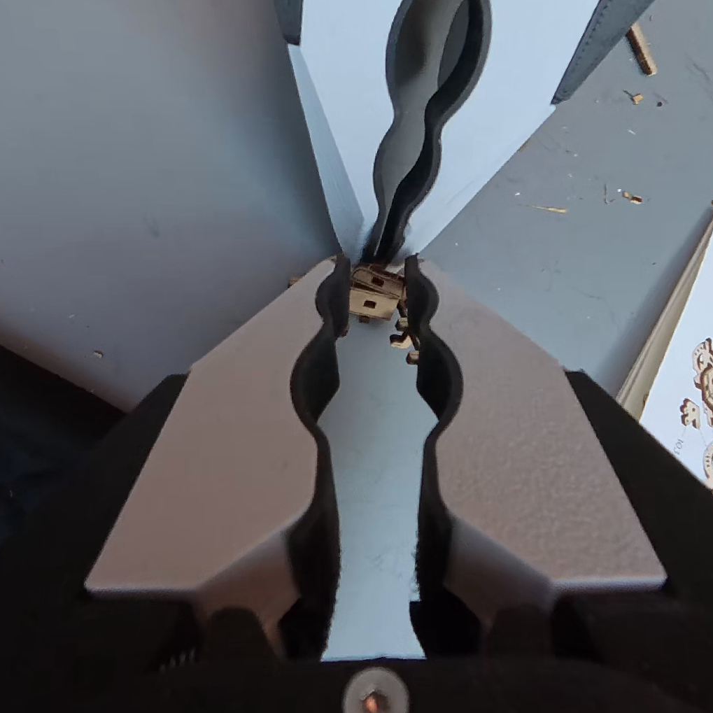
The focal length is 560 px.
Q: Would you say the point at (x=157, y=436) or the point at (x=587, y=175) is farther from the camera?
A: point at (x=587, y=175)
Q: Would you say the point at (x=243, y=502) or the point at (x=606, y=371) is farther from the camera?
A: point at (x=606, y=371)
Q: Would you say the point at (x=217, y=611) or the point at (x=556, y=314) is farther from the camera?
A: point at (x=556, y=314)
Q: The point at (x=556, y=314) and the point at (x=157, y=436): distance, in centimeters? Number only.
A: 14.3
